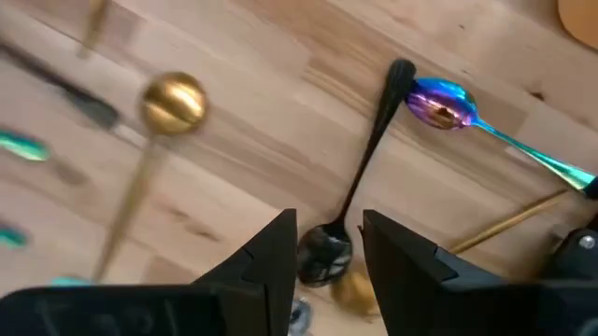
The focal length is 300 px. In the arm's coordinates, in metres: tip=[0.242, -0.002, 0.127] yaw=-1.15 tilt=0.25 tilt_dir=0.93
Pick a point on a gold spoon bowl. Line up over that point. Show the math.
Gold spoon bowl: at (355, 291)
Spot straight below the gripper: (339, 165)
Error right in the image ≈ 0.016 m
Error up in the image ≈ -0.105 m
Image right, in the arm's axes = (cos(yaw), sin(yaw)) = (cos(-1.15), sin(-1.15)) = (0.408, -0.913)
Image up, in the arm's axes = (-sin(yaw), cos(yaw)) = (0.913, 0.408)
Move = error right · image right + error up · image up = 0.016 · (0.408, -0.913) + (-0.105) · (0.913, 0.408) = (-0.089, -0.057) m
New position = tip + move = (0.242, -0.002) + (-0.089, -0.057) = (0.153, -0.059) m
Length of the move = √((-0.089)² + (-0.057)²) = 0.106 m
Lined up already (within 0.02 m)? 0.106 ≥ 0.02, so no
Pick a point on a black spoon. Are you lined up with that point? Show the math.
Black spoon: at (360, 177)
Spot straight below the gripper: (339, 165)
Error right in the image ≈ 0.017 m
Error up in the image ≈ -0.010 m
Image right, in the arm's axes = (cos(yaw), sin(yaw)) = (cos(-1.15), sin(-1.15)) = (0.408, -0.913)
Image up, in the arm's axes = (-sin(yaw), cos(yaw)) = (0.913, 0.408)
Move = error right · image right + error up · image up = 0.017 · (0.408, -0.913) + (-0.010) · (0.913, 0.408) = (-0.002, -0.020) m
New position = tip + move = (0.242, -0.002) + (-0.002, -0.020) = (0.240, -0.022) m
Length of the move = √((-0.002)² + (-0.020)²) = 0.02010 m
Lined up (within 0.02 m)? 0.02010 ≥ 0.02, so no
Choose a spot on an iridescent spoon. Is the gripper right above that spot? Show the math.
Iridescent spoon: at (439, 104)
Spot straight below the gripper: (339, 165)
Error right in the image ≈ 0.073 m
Error up in the image ≈ 0.048 m
Image right, in the arm's axes = (cos(yaw), sin(yaw)) = (cos(-1.15), sin(-1.15)) = (0.408, -0.913)
Image up, in the arm's axes = (-sin(yaw), cos(yaw)) = (0.913, 0.408)
Move = error right · image right + error up · image up = 0.073 · (0.408, -0.913) + 0.048 · (0.913, 0.408) = (0.074, -0.047) m
New position = tip + move = (0.242, -0.002) + (0.074, -0.047) = (0.316, -0.049) m
Length of the move = √(0.074² + (-0.047)²) = 0.088 m
Lined up (within 0.02 m)? 0.088 ≥ 0.02, so no
